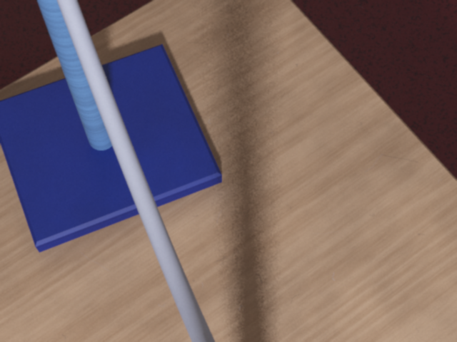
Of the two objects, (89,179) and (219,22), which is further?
(219,22)

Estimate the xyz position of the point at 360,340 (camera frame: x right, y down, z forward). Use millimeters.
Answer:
(76, 97, 447)

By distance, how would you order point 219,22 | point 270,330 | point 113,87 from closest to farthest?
1. point 270,330
2. point 113,87
3. point 219,22

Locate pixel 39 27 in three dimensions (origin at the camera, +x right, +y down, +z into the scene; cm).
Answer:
(-32.0, -24.4, 132.5)

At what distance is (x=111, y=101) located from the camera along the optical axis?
26.3cm

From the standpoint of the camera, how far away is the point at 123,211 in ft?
1.520

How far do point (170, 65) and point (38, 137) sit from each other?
3.73 inches

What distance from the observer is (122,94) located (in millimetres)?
493

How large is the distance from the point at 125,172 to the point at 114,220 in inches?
8.36

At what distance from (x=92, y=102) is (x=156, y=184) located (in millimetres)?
71

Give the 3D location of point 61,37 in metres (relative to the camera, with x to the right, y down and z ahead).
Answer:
(-0.078, -0.062, 0.363)

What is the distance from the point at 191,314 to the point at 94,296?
23.3 centimetres

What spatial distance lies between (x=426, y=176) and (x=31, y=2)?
1018 mm

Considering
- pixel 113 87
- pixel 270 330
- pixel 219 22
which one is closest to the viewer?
pixel 270 330

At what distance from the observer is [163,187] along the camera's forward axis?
0.468 m

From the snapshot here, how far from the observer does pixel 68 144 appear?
0.479m

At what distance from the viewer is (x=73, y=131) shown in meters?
0.483

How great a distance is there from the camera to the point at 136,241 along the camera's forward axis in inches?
18.51

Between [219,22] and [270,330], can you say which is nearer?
[270,330]

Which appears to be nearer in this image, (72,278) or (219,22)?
(72,278)

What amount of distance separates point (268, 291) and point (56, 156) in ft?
0.499

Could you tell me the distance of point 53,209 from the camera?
0.462 meters

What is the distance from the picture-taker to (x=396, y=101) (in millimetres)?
1273
